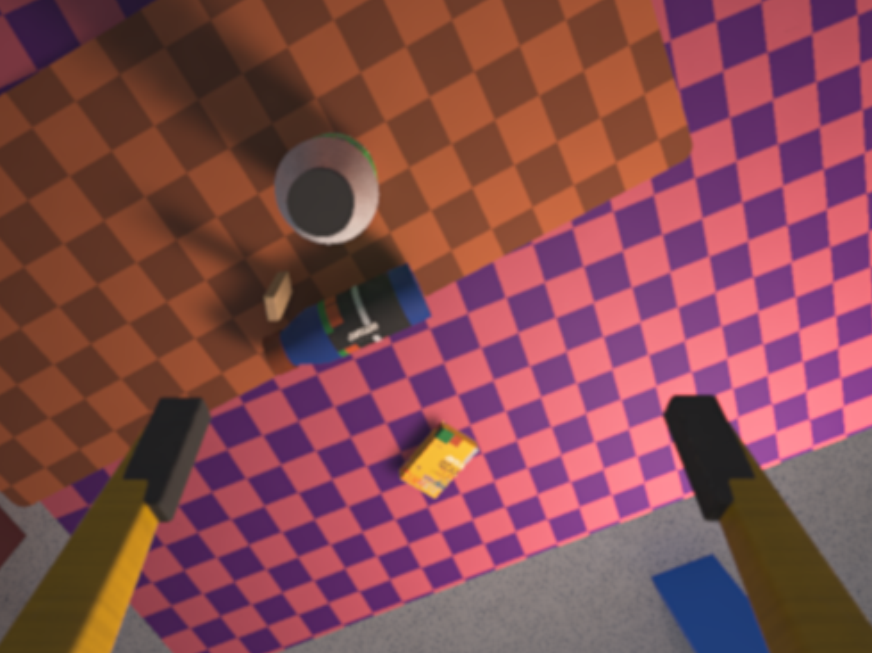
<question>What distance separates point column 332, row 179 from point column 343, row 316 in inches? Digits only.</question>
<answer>5.4</answer>
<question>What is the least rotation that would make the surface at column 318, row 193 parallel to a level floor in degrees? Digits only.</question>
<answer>0</answer>
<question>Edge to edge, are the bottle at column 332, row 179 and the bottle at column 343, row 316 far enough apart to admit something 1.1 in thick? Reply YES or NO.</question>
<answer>YES</answer>
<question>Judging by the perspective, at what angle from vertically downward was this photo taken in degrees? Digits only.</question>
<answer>22</answer>
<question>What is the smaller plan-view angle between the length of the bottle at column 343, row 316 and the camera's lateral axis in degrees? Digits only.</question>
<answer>23</answer>
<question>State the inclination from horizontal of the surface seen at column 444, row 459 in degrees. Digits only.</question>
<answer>0</answer>
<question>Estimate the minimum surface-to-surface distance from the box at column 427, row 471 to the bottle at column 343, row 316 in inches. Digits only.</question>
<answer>3.9</answer>
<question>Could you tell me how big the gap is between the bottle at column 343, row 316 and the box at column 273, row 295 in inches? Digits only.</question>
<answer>0.5</answer>
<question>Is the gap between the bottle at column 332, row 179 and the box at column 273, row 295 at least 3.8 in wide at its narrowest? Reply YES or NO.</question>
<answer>NO</answer>
